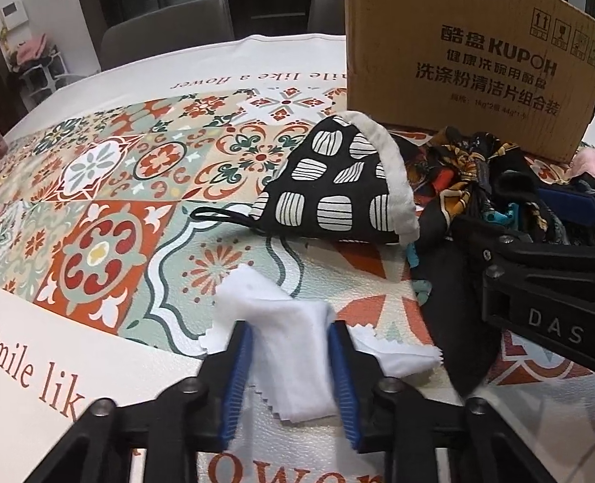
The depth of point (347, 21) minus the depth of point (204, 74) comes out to -200mm.
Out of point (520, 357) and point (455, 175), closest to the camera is point (520, 357).
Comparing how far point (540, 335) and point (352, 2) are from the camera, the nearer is point (540, 335).
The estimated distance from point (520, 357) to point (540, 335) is 60mm.
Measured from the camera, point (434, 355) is 109mm away.
